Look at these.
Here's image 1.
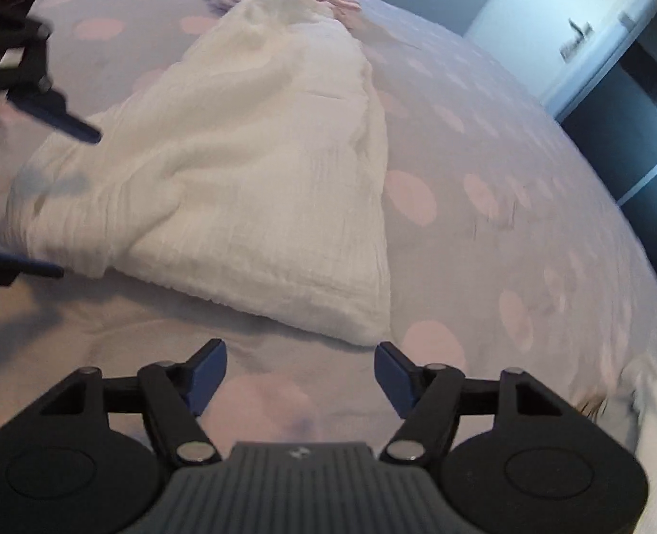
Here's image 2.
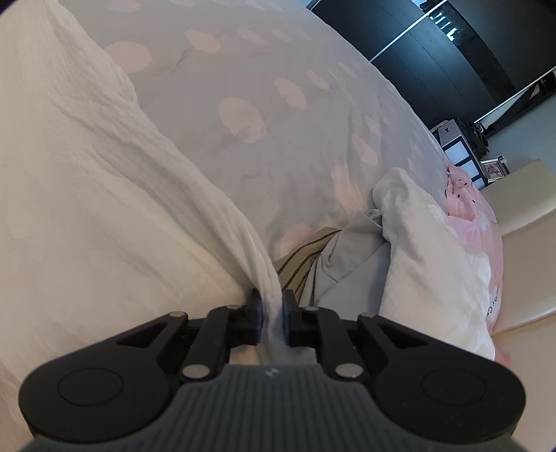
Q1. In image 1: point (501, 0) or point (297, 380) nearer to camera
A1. Point (297, 380)

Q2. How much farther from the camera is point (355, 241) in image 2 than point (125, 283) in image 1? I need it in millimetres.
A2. 66 millimetres

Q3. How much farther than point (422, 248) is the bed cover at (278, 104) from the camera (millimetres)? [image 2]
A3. 146 millimetres

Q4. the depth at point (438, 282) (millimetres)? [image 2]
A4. 189 millimetres

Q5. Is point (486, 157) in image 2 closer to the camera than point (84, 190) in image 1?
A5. No

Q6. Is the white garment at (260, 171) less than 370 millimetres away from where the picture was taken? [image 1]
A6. Yes

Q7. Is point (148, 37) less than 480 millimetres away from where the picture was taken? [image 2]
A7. Yes

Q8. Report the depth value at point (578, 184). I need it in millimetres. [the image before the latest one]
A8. 840 millimetres

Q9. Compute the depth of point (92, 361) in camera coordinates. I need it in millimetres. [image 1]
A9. 167 millimetres

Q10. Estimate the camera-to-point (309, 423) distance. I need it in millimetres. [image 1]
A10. 208 millimetres

